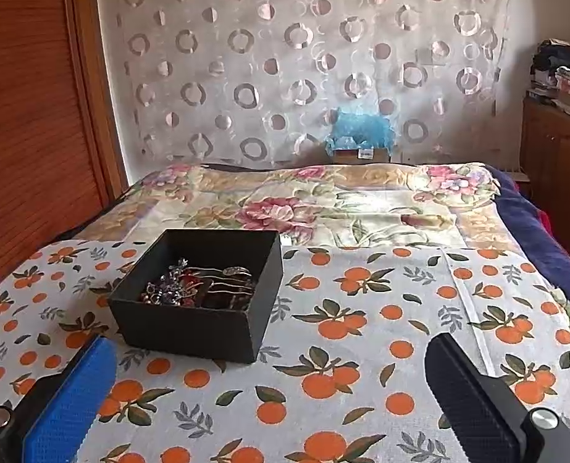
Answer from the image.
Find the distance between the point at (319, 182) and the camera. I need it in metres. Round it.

About 1.4 m.

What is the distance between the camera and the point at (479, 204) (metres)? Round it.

About 1.2 m.

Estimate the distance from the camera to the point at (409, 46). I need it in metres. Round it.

About 1.8 m.

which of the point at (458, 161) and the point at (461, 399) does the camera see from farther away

The point at (458, 161).

